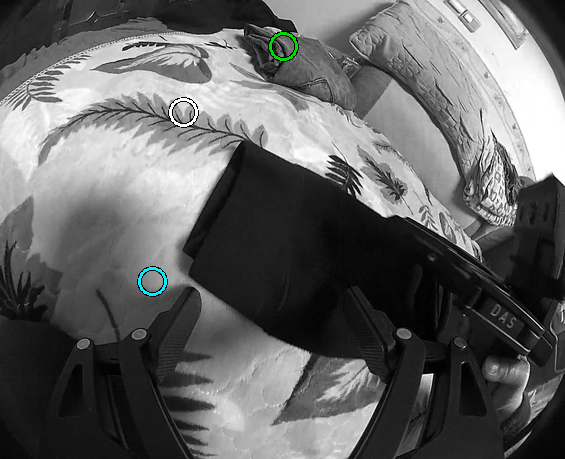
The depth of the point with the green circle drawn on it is 27.0 cm.
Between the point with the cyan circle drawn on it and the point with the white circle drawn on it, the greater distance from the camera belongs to the point with the white circle drawn on it.
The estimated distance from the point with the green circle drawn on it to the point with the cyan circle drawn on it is 38.5 cm.
